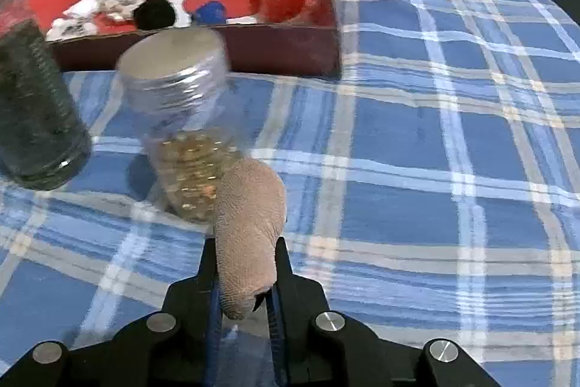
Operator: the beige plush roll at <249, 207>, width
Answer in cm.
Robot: 1.7 centimetres
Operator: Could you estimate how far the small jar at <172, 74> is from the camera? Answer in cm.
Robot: 11.8 centimetres
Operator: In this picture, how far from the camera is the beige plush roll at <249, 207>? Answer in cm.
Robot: 10.7 centimetres
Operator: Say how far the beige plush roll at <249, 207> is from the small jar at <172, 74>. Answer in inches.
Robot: 1.9 inches
